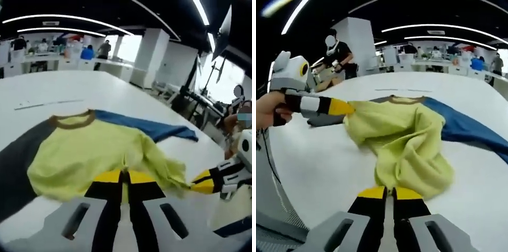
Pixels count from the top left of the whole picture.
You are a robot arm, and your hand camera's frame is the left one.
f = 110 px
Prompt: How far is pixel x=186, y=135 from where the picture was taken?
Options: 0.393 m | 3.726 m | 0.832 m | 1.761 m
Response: 0.393 m

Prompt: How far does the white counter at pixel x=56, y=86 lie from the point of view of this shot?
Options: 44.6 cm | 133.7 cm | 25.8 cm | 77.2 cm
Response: 44.6 cm

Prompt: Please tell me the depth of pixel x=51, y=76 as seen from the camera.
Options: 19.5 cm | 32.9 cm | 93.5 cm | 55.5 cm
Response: 55.5 cm

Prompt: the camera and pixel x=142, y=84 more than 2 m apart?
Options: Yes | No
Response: Yes

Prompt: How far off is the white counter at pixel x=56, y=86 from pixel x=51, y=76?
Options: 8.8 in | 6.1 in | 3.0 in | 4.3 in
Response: 8.8 in

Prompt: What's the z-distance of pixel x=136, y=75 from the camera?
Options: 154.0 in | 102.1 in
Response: 154.0 in

